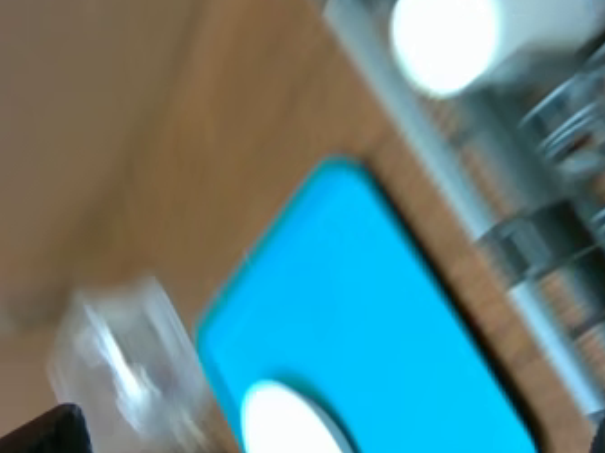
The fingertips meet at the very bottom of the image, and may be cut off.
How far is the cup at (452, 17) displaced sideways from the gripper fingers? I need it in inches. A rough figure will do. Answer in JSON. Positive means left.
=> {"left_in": -2}
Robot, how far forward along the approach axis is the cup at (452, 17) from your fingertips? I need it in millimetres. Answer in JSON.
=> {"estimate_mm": 213}
